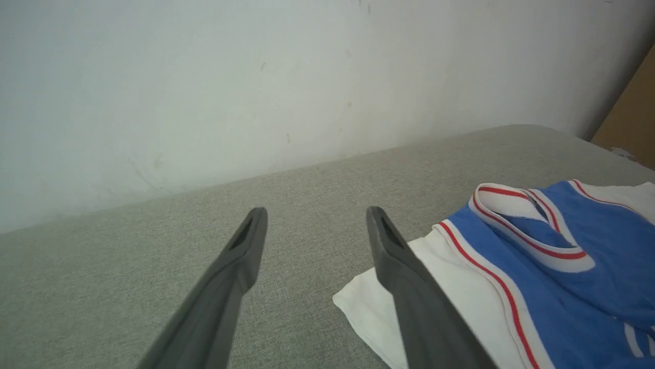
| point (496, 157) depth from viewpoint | 422 millimetres. |
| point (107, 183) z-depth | 414 millimetres. |
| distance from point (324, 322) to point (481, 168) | 332 millimetres. |
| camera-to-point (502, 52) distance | 539 millimetres. |
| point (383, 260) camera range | 82 millimetres. |
